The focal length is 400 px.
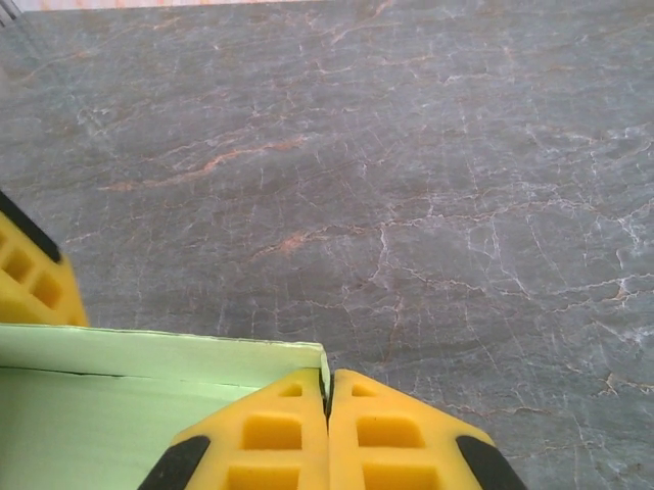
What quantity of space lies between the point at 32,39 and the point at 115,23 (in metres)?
0.120

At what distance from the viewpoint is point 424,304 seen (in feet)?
0.760

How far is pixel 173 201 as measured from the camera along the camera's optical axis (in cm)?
31.2

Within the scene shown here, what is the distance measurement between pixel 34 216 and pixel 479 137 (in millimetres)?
363

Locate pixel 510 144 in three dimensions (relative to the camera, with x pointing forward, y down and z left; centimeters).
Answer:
(29.3, -7.2, -13.2)

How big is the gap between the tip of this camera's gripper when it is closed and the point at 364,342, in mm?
134

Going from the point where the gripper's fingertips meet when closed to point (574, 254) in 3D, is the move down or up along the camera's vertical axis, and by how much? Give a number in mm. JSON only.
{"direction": "up", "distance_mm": 27}

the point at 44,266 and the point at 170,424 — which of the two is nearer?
the point at 170,424

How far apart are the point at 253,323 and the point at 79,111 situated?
0.330 meters

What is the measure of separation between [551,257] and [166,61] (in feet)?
1.416

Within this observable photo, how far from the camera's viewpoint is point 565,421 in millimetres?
187

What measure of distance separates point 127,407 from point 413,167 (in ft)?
0.796

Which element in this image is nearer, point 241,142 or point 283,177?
point 283,177

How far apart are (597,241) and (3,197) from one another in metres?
0.285

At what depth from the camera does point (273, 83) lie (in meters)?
0.385

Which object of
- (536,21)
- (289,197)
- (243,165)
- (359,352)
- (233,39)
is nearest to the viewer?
(359,352)

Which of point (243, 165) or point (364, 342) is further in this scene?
point (243, 165)

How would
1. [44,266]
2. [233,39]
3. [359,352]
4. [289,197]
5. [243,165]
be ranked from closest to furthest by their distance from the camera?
[44,266], [359,352], [289,197], [243,165], [233,39]

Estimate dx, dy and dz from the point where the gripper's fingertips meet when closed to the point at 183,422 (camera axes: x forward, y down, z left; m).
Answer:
(0.006, 0.010, 0.037)

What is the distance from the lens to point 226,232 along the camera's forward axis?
0.285 meters

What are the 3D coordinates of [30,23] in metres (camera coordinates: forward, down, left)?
(0.563, -0.309, 0.427)

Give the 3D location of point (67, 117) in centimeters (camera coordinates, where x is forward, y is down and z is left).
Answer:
(40.6, -12.7, 27.0)

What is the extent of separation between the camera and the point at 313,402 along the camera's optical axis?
0.075m

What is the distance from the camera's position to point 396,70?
0.366 m

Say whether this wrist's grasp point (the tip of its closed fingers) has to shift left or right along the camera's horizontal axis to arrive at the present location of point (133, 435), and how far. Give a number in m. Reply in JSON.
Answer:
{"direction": "left", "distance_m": 0.050}

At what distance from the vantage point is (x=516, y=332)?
0.703 feet

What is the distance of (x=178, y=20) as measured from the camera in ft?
1.630
